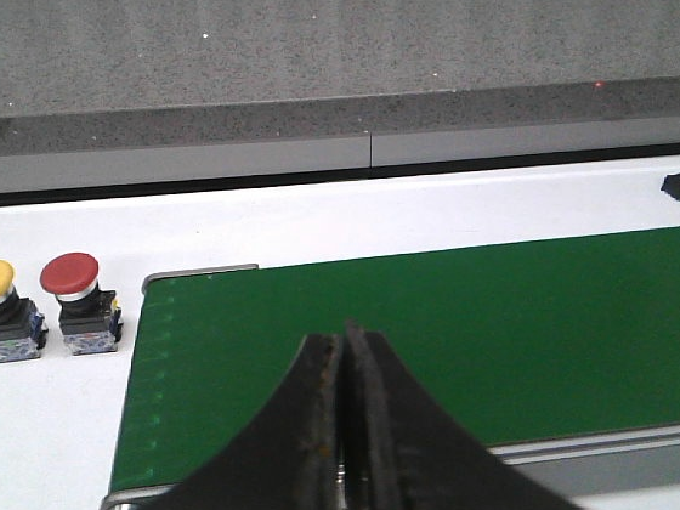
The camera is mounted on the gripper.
I need the actual distance from the surface at <390, 260> to the red button @ <69, 275>, not the on-screen one. Tell me briefly. Answer: The straight-line distance between the surface at <390, 260> and the red button @ <69, 275> is 22.1 centimetres.
I need the actual distance from the surface at <251, 343> to the surface at <531, 122>, not the on-screen one. Tell me briefly. Answer: The straight-line distance between the surface at <251, 343> and the surface at <531, 122> is 36.0 centimetres.
I need the actual distance from the surface at <262, 232> to the surface at <589, 334>, not the on-screen one. Tell me briefly. Answer: The straight-line distance between the surface at <262, 232> and the surface at <589, 334> is 29.6 centimetres.
I need the actual distance from the surface at <51, 409> to the surface at <435, 183>, not the on-screen one. Tell me briefly. Answer: The straight-line distance between the surface at <51, 409> and the surface at <435, 183> is 38.7 centimetres.
camera distance: the surface at <531, 122> less than the red button @ <69, 275>? Answer: No.
